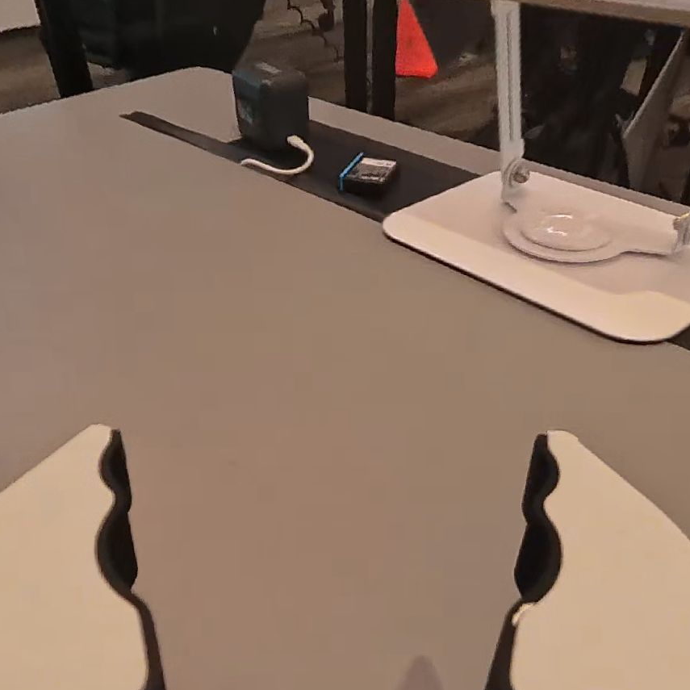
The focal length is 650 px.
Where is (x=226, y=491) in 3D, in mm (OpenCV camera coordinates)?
(-55, 70, 287)

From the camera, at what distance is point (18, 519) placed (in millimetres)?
92

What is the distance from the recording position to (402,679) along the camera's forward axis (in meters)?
0.21

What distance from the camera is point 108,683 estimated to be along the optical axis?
6.5cm

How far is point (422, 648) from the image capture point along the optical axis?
0.716 feet

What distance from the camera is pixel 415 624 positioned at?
22.7 centimetres

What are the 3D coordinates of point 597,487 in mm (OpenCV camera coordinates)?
(41, 24, 104)

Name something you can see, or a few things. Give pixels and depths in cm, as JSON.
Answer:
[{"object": "small black block", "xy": [366, 172], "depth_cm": 57.5}, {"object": "white tablet stand", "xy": [580, 254], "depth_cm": 45.0}]

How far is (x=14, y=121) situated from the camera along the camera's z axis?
0.75m

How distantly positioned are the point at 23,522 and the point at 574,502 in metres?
0.08

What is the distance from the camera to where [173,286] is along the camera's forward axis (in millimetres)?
448

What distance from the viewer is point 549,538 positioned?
9.2 centimetres
